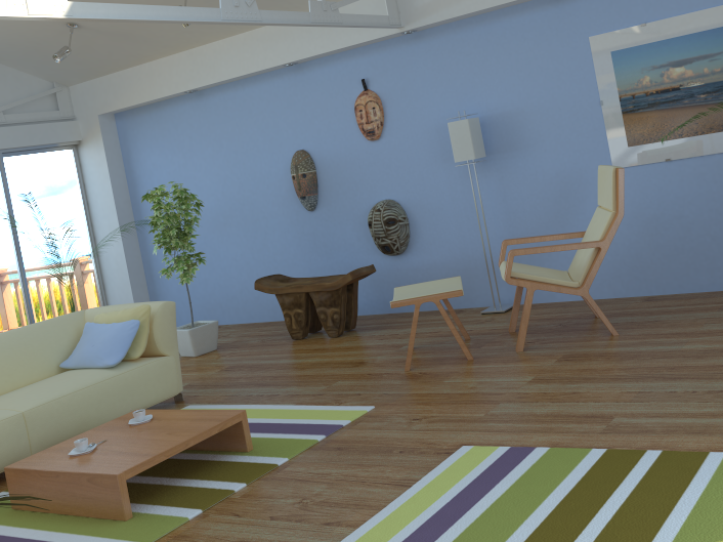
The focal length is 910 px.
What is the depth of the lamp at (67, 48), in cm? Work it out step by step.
Opposite edges: (75, 23), (57, 63)
Actual span ≈ 37.3 cm
Apparent span = sqrt((75 - 57)^2 + (63 - 23)^2) = 44 px
Depth = focal length * actual span / apparent span = 910 * 37.3 / 44 = 771.4 cm
